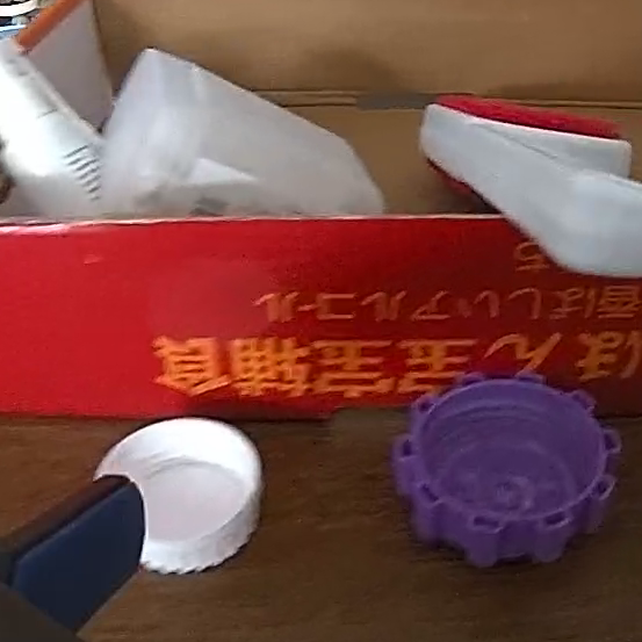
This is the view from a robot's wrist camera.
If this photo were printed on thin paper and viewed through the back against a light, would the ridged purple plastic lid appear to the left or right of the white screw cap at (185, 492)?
Left.
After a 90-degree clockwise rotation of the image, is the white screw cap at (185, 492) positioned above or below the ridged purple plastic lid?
Above.
